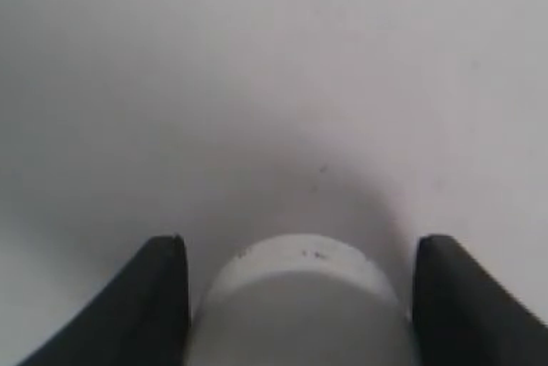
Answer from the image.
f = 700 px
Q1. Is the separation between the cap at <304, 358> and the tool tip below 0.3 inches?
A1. No.

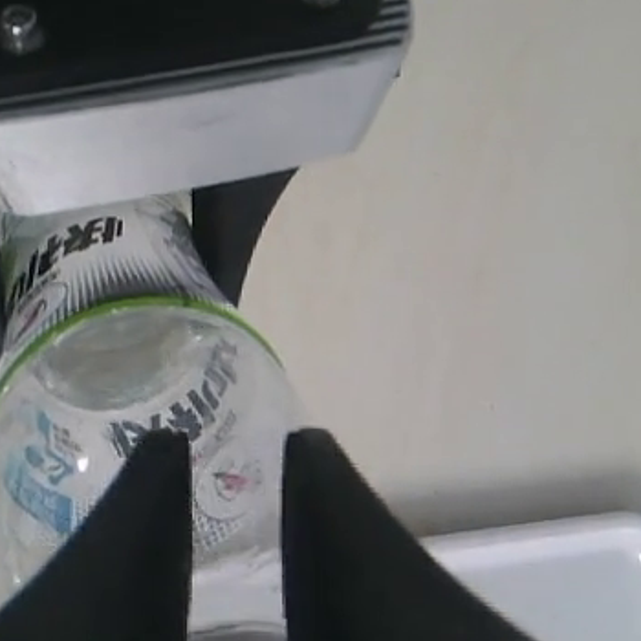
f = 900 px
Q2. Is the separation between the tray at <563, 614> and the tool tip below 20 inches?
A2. Yes.

